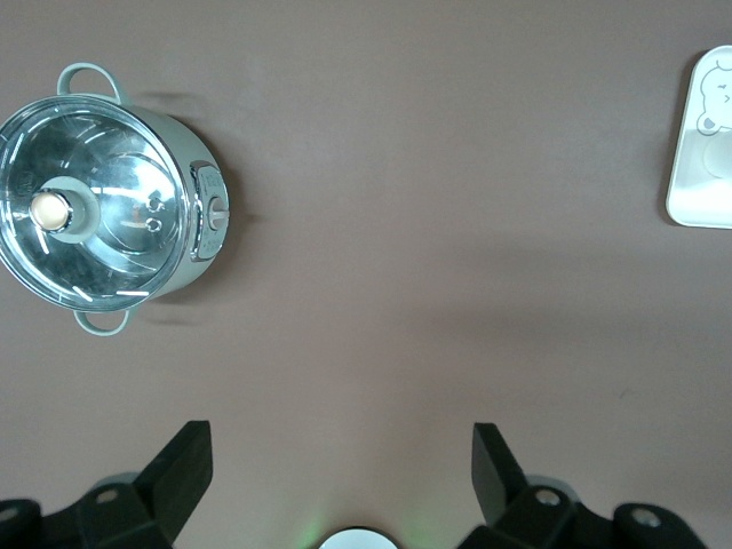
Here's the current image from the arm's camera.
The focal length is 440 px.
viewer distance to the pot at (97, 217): 0.466 m
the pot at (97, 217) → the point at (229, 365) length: 0.288 m
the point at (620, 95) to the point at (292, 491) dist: 0.739 m
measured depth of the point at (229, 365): 0.664 m
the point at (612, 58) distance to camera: 0.557 m
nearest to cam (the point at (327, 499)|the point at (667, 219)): the point at (667, 219)
